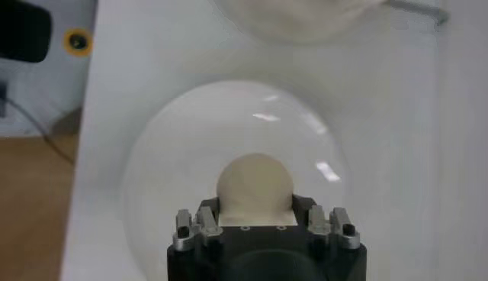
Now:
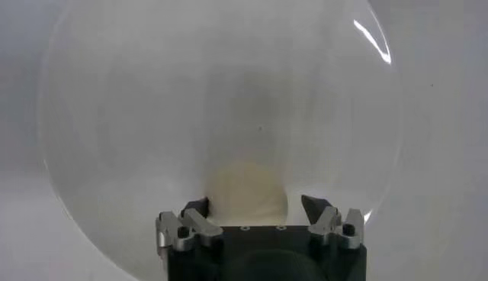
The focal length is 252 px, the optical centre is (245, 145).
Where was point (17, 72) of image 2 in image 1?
[108, 162]
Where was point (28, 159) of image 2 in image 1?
[107, 216]
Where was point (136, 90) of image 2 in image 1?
[177, 174]
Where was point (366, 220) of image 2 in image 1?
hidden
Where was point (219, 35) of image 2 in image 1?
[229, 141]
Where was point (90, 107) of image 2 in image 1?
[149, 185]
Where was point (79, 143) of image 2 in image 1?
[140, 208]
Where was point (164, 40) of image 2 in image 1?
[196, 144]
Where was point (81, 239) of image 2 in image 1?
[133, 270]
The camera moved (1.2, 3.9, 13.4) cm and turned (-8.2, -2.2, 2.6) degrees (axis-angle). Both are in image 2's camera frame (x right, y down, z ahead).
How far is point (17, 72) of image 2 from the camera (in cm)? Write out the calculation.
Match in image 1: (108, 162)
Lens distortion: small
With the camera's turn undone = (108, 162) rotated by (8.2, 2.2, -2.6) degrees = (121, 132)
Shift in x = 121 - 17 = 104 px
Pixels from centre = 121 - 245 = -124 px
Depth = (focal length · move right - pixels from centre · move ahead) / shift = (252 · 1.2 - (-124) · 13.4) / 104 = (302.4 - (-1661.6)) / 104 = 1964 / 104 = 18.9 cm
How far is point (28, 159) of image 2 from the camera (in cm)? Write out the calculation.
Match in image 1: (107, 216)
Lens distortion: small
With the camera's turn undone = (107, 216) rotated by (8.2, 2.2, -2.6) degrees = (126, 183)
Shift in x = 126 - 28 = 98 px
Pixels from centre = 126 - 245 = -119 px
Depth = (focal length · move right - pixels from centre · move ahead) / shift = (252 · 1.2 - (-119) · 13.4) / 98 = (302.4 - (-1594.6)) / 98 = 1897 / 98 = 19.4 cm
